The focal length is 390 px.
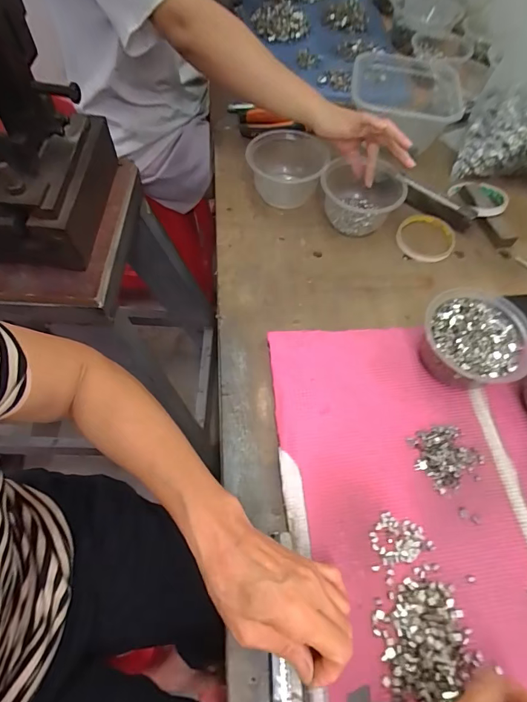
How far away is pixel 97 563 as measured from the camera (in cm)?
50.2

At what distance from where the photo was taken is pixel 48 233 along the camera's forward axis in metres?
0.505

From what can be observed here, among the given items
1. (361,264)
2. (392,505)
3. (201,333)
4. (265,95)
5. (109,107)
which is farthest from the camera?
(201,333)

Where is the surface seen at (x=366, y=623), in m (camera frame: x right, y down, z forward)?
(0.087, 0.231, 0.322)

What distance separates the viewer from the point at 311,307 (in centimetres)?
50.5

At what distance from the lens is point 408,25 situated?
79.7 centimetres

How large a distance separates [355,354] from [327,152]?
0.329 meters

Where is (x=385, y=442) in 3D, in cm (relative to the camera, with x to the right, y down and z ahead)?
(12.8, 9.7, 40.5)

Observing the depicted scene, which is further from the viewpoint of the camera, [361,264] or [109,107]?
[109,107]

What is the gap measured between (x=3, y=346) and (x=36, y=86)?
1.183ft

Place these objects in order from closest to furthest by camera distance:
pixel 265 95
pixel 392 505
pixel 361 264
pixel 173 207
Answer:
pixel 392 505, pixel 361 264, pixel 265 95, pixel 173 207

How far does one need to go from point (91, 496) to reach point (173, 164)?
716 mm

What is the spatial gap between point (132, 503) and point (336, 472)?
31.8cm

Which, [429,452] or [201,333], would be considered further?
[201,333]

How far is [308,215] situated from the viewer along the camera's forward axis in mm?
575

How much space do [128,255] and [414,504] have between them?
718 millimetres

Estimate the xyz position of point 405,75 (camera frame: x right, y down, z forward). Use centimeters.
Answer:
(25.0, -48.2, 70.3)

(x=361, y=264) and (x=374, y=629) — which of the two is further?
(x=361, y=264)

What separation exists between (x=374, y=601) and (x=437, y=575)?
0.205ft

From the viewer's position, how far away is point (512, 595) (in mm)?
335

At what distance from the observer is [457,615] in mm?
323

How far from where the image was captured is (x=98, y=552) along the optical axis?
0.504 metres

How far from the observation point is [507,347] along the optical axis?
408 millimetres
